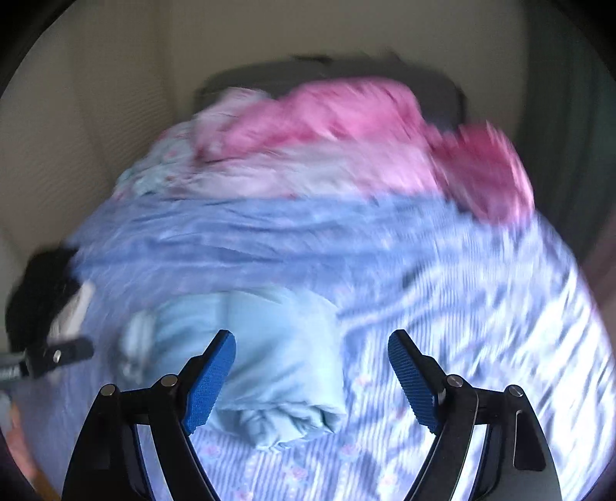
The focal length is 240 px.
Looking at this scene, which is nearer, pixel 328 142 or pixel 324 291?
pixel 324 291

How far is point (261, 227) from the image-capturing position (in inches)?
16.27

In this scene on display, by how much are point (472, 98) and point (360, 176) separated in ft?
5.541

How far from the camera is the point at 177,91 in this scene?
1.425 m

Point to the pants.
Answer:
[277,347]

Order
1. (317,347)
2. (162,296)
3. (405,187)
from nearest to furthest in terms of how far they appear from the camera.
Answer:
1. (317,347)
2. (162,296)
3. (405,187)

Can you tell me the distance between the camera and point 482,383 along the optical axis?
22.1cm

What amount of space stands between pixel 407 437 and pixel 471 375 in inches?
4.64

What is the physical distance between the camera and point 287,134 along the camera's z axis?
1.791ft

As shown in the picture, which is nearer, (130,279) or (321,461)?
(321,461)

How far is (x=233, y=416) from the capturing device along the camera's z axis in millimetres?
197

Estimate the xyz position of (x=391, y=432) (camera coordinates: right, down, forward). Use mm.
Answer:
(89, 188, 205)

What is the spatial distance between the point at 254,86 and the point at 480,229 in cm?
154.5

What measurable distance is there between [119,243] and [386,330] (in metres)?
0.563

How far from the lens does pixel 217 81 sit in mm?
1229

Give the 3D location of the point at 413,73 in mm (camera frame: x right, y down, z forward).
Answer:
(645, -1211, 1027)

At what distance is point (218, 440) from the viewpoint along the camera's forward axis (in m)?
0.204

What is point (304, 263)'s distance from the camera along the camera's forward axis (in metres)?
0.372
